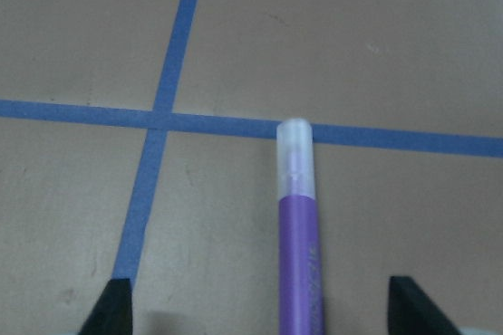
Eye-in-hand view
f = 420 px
Is the tool tip left of the purple pen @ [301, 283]?
Options: Yes | No
Yes
